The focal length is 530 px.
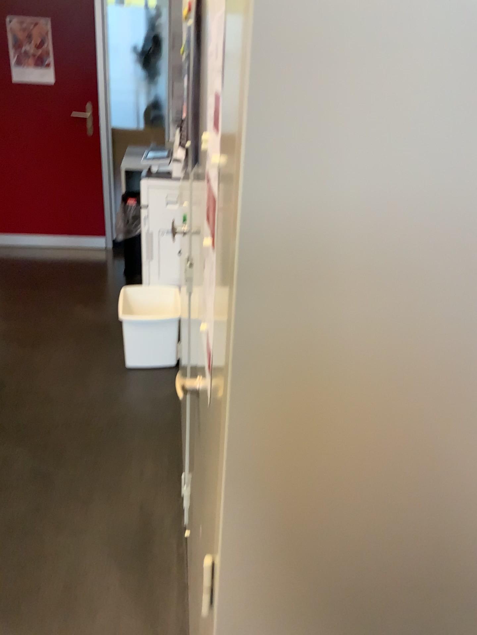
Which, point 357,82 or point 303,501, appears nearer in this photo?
point 357,82

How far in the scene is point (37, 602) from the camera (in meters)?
1.56

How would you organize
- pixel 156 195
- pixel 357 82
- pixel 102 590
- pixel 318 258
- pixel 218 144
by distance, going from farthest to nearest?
pixel 156 195 > pixel 102 590 > pixel 218 144 > pixel 318 258 > pixel 357 82

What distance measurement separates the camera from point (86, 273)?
12.6ft

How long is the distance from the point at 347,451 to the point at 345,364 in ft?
0.31

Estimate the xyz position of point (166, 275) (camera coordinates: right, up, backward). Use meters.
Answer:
(-0.42, 0.21, -3.11)

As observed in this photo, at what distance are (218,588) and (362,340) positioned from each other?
0.33 meters

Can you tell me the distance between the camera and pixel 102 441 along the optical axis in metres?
2.21

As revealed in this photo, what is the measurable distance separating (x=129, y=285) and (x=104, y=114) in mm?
1466

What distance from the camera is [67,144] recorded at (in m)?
4.13

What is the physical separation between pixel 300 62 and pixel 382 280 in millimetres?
173

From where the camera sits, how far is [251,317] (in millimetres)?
424

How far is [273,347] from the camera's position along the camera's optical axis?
1.43 ft

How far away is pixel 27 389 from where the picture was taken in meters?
2.52

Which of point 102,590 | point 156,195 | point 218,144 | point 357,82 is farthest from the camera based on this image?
point 156,195

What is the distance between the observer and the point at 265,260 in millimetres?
407

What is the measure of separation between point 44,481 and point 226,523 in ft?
5.62

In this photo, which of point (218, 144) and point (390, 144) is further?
point (218, 144)

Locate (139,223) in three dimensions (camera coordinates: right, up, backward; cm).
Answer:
(-72, 64, -384)

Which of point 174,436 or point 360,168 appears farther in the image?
point 174,436

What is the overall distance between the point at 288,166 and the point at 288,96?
46mm

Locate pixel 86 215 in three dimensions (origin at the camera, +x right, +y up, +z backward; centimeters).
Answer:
(-125, 79, -439)

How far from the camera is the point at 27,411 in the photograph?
7.75 feet
